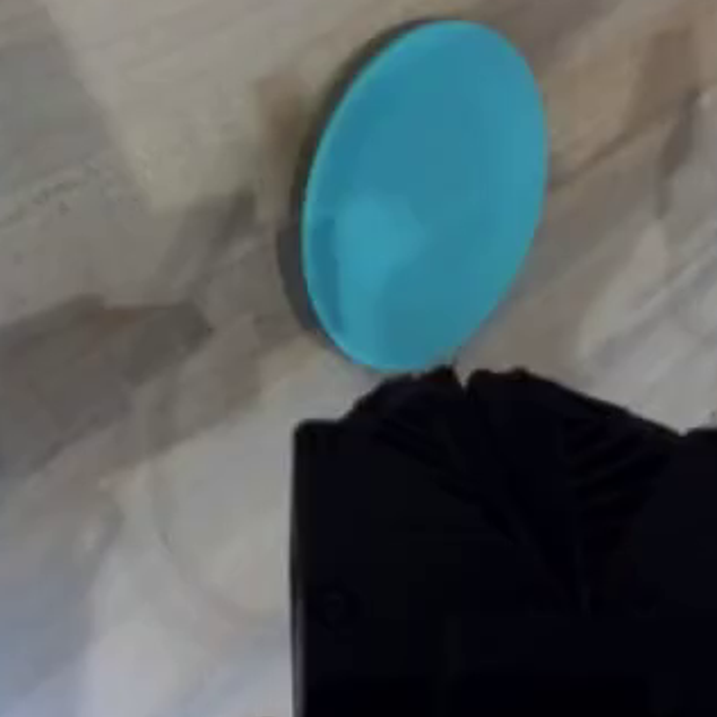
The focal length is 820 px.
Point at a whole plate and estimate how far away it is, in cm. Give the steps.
Location: (428, 170)
Edges: (362, 364), (484, 28)
Span in the image = √((484 − 362)² + (364 − 28)²) = 357 px
Physical span ≈ 11.4 cm
Distance = focal length × physical span ÷ span in the image = 820 × 11.4 ÷ 357 = 26.2 cm
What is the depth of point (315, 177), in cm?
23.9
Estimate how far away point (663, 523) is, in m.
0.141
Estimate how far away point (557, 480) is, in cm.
15.4
